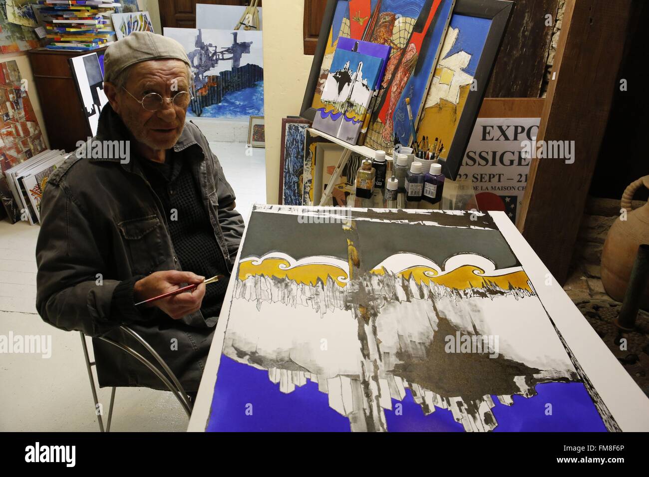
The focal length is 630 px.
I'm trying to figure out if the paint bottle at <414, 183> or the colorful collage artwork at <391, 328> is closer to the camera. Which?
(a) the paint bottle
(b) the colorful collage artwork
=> b
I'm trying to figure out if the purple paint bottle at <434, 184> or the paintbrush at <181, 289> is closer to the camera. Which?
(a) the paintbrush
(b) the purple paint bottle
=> a
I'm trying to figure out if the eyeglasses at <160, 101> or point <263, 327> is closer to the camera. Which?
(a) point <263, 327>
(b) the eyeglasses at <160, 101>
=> a
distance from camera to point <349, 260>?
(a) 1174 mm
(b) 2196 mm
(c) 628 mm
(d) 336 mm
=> a
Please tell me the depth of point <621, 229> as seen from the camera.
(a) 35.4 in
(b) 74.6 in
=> b
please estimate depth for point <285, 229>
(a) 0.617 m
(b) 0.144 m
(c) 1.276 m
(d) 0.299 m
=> c
